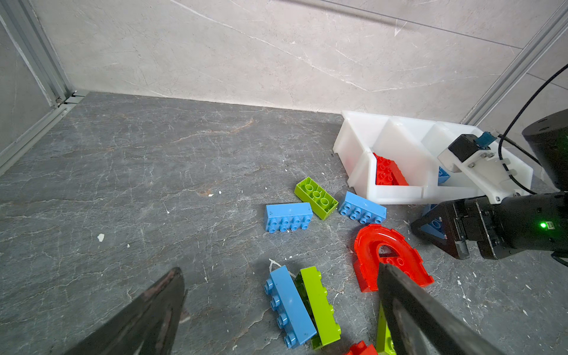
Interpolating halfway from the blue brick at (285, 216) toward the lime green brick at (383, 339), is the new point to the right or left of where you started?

right

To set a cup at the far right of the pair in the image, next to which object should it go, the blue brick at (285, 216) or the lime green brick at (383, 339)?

the lime green brick

